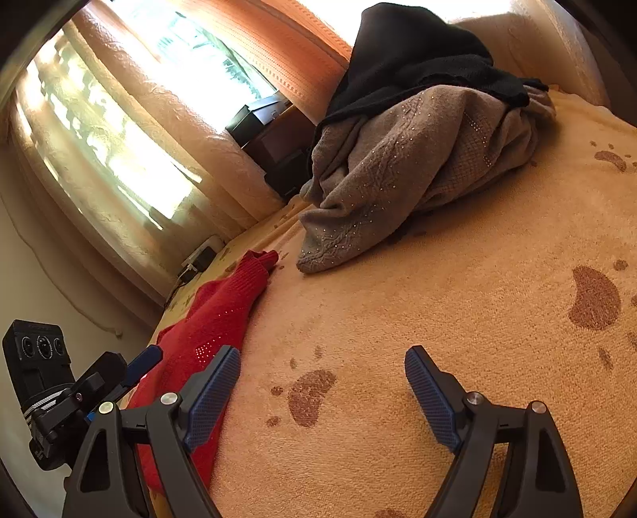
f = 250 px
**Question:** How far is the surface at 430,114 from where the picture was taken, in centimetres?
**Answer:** Roughly 14.6 centimetres.

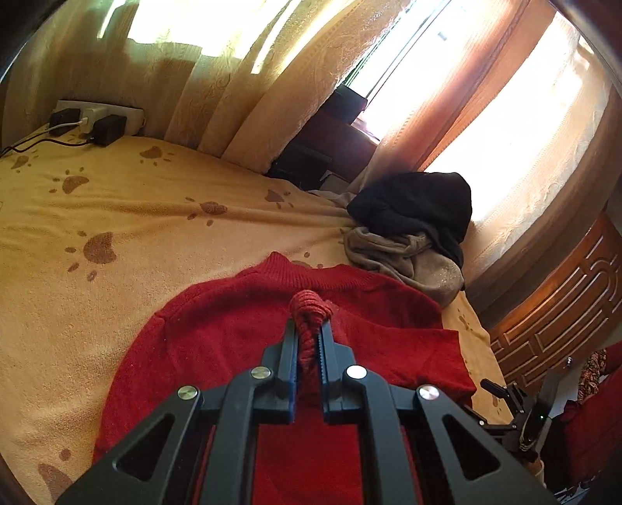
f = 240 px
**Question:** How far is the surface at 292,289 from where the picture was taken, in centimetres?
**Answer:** Roughly 25.7 centimetres.

